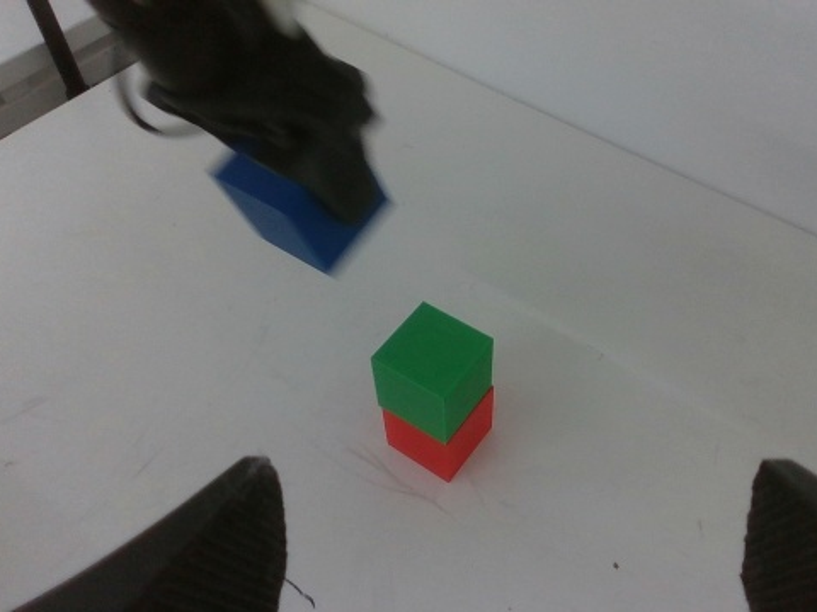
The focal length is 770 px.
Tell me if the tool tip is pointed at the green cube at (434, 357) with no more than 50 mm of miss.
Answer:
no
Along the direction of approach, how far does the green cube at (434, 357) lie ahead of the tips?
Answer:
290 mm
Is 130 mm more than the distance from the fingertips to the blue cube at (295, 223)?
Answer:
no
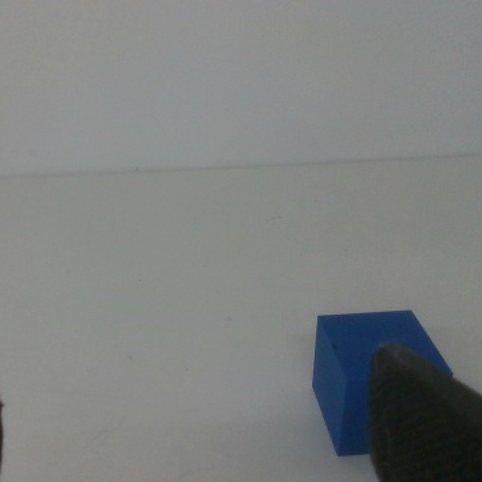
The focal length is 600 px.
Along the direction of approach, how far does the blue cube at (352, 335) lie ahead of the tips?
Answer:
166 mm
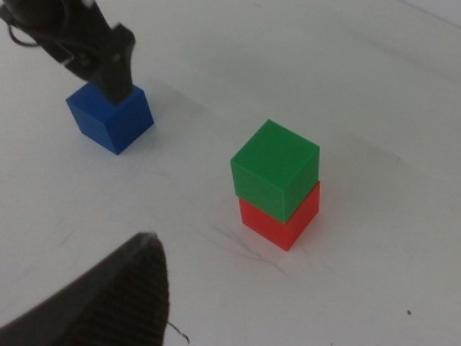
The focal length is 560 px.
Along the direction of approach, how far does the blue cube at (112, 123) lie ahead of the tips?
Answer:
379 mm
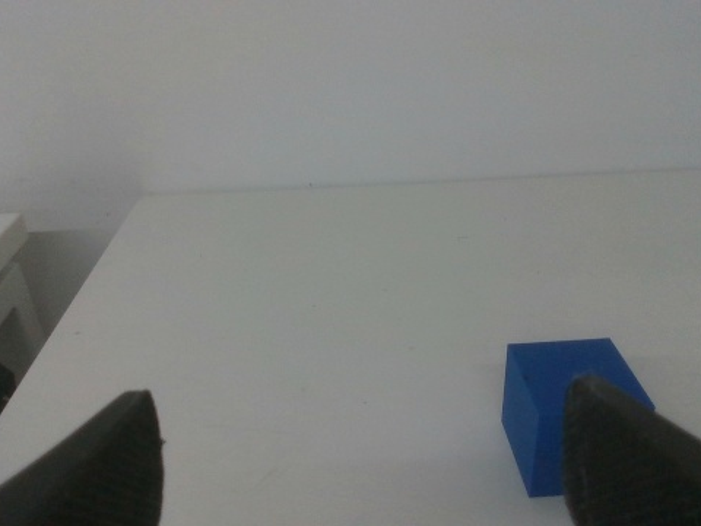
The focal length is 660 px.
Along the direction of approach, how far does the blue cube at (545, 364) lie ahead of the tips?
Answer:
166 mm
